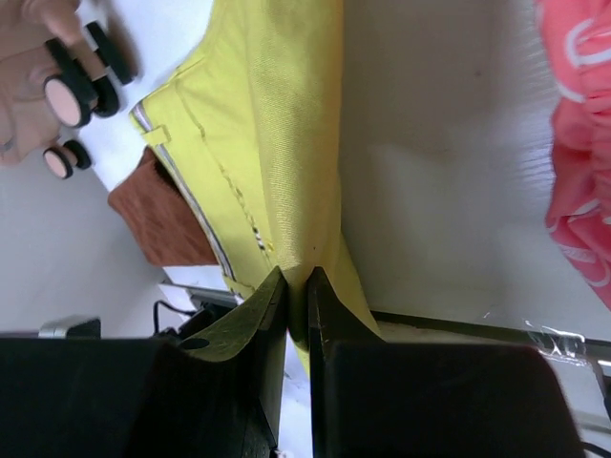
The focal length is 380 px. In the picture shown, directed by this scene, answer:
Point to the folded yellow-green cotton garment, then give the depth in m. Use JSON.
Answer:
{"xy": [277, 124], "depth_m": 0.140}

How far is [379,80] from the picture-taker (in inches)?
6.99

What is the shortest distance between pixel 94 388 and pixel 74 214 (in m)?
0.84

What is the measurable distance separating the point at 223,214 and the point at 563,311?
0.819 ft

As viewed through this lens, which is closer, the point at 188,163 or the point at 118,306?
the point at 188,163

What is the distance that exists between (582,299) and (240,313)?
0.519ft

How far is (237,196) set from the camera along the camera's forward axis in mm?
290

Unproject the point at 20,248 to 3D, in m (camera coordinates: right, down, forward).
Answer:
(-0.539, 0.041, 0.681)

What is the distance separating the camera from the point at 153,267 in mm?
818

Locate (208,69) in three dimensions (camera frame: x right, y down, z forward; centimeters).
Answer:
(-6.6, -9.9, 23.4)

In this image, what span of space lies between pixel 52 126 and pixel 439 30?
1.918 feet

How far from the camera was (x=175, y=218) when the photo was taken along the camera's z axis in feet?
1.53

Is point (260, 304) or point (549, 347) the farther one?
point (549, 347)

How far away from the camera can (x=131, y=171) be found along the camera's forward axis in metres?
0.54

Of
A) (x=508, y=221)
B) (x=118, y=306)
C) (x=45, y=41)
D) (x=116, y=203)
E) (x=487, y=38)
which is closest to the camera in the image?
(x=487, y=38)

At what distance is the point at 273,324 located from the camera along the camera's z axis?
0.09 meters

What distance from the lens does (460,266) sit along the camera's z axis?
20.7cm

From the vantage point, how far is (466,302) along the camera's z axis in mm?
219
